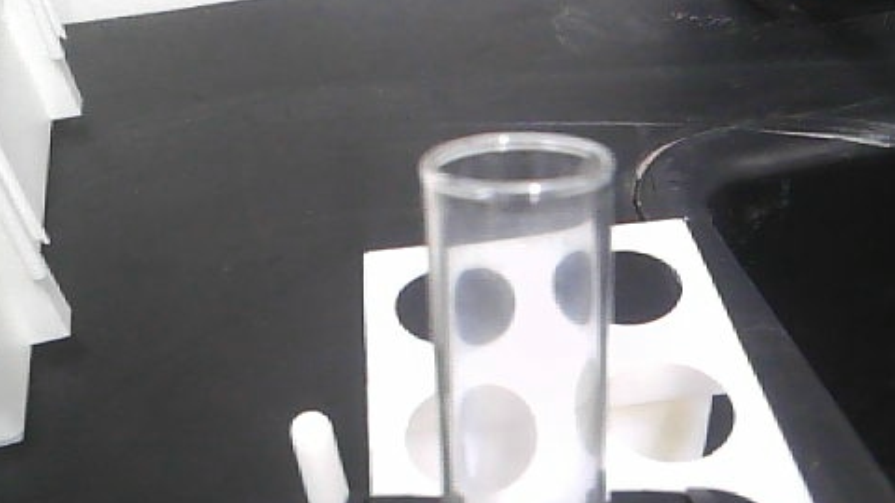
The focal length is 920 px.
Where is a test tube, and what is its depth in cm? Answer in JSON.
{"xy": [515, 202], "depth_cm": 8.6}
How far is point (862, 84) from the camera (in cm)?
41.6
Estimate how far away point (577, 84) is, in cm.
42.2
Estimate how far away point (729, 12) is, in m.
0.467
